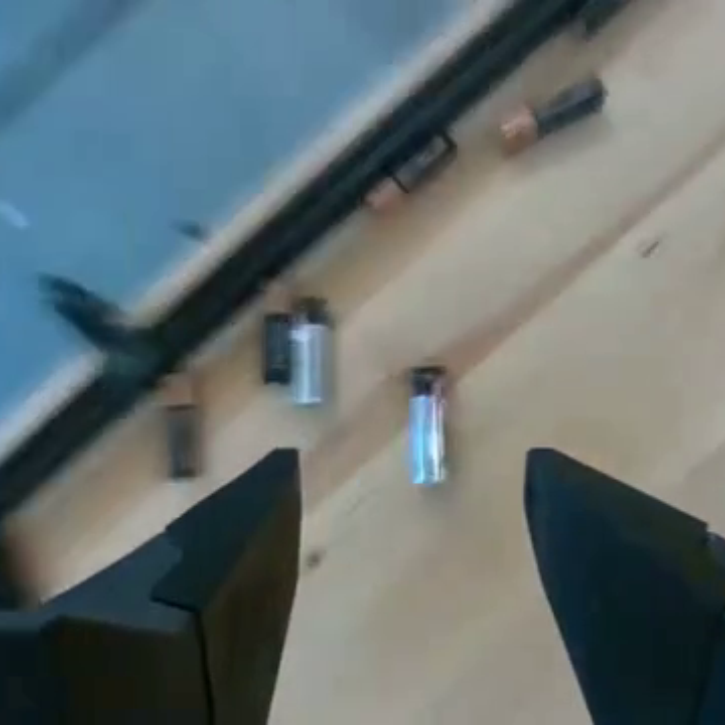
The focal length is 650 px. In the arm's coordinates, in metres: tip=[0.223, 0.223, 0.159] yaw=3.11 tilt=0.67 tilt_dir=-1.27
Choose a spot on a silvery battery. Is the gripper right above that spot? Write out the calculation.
Silvery battery: pixel (429, 472)
Where the gripper would land: (495, 524)
Offset right in the image ≈ -0.026 m
Offset up in the image ≈ 0.021 m
Image right, in the arm's axes = (cos(yaw), sin(yaw)) = (cos(3.11), sin(3.11)) = (-1.000, 0.032)
Image up, in the arm's axes = (-sin(yaw), cos(yaw)) = (-0.032, -1.000)
Move = offset right * image right + offset up * image up = -0.026 * (-1.000, 0.032) + 0.021 * (-0.032, -1.000) = (0.025, -0.022) m
Target = tip + move = (0.223, 0.223) + (0.025, -0.022) = (0.248, 0.201) m
Distance to move = sqrt(0.025^2 + (-0.022)^2) = 0.033 m
Lined up (within 0.02 m)? 0.033 >= 0.02, so no
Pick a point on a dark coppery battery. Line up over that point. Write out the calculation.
Dark coppery battery: pixel (542, 119)
Where the gripper would land: (495, 524)
Offset right in the image ≈ 0.031 m
Offset up in the image ≈ 0.176 m
Image right, in the arm's axes = (cos(yaw), sin(yaw)) = (cos(3.11), sin(3.11)) = (-1.000, 0.032)
Image up, in the arm's axes = (-sin(yaw), cos(yaw)) = (-0.032, -1.000)
Move = offset right * image right + offset up * image up = 0.031 * (-1.000, 0.032) + 0.176 * (-0.032, -1.000) = (-0.037, -0.175) m
Target = tip + move = (0.223, 0.223) + (-0.037, -0.175) = (0.186, 0.048) m
Distance to move = sqrt((-0.037)^2 + (-0.175)^2) = 0.179 m
Lined up to begin with (within 0.02 m)? 0.179 >= 0.02, so no
